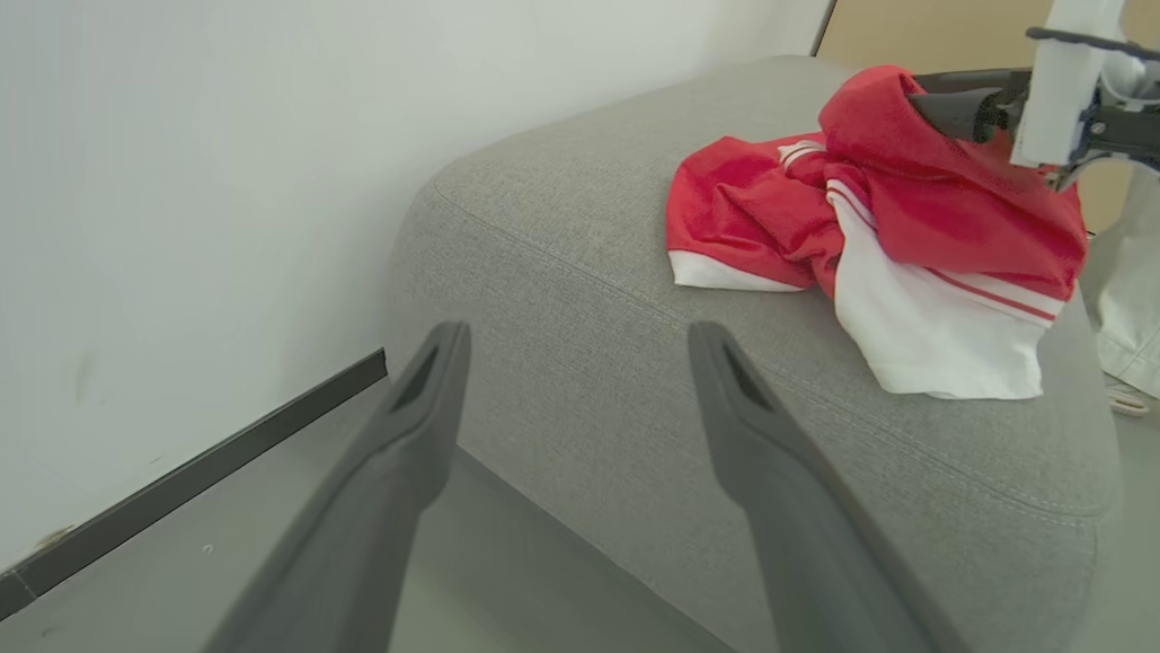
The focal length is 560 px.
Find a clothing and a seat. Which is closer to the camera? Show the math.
Clothing: at (760, 209), depth: about 33.9 cm
Seat: at (569, 241), depth: about 38.3 cm
Comparison: 33.9 < 38.3
Closer to the camera: clothing
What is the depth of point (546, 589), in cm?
51.1
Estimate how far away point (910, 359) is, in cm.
30.1
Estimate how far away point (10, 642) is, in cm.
38.6
